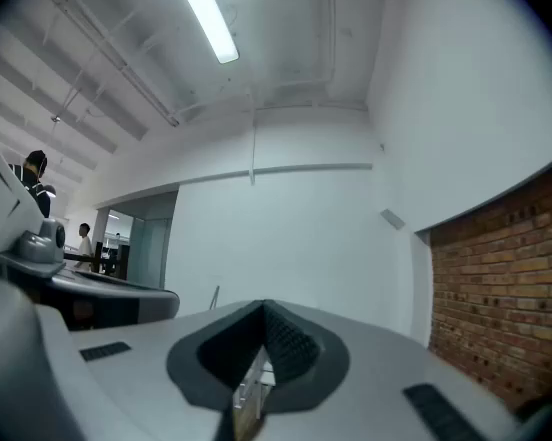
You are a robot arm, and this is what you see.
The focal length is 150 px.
* **less depth (the spot at pixel <154, 186> vs the spot at pixel <157, 197>):** the spot at pixel <154, 186>
* **distance camera to the spot at pixel <383, 174>:** 1.21 m
* **distance between the spot at pixel <398, 298> and the spot at pixel <165, 219>:** 4.85 m
* **depth to the spot at pixel <165, 219>:** 3.55 m
